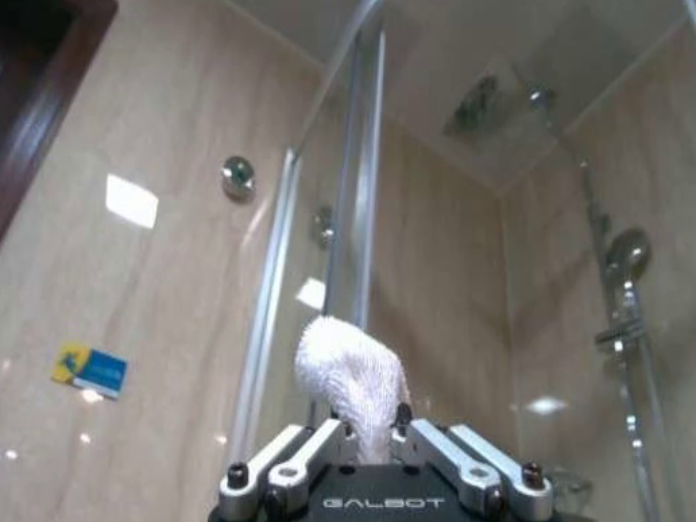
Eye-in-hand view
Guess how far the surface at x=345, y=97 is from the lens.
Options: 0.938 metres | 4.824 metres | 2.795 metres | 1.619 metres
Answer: 0.938 metres
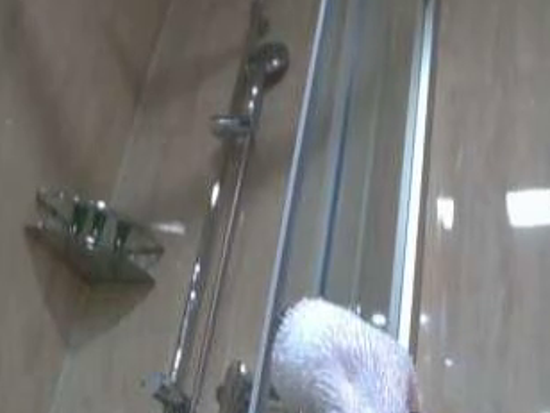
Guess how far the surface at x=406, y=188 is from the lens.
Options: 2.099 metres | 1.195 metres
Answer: 1.195 metres
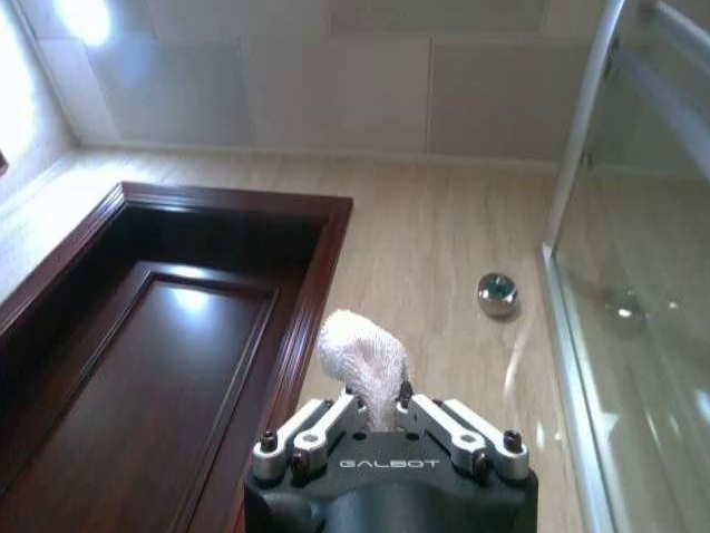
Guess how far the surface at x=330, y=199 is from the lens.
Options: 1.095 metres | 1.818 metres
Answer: 1.095 metres
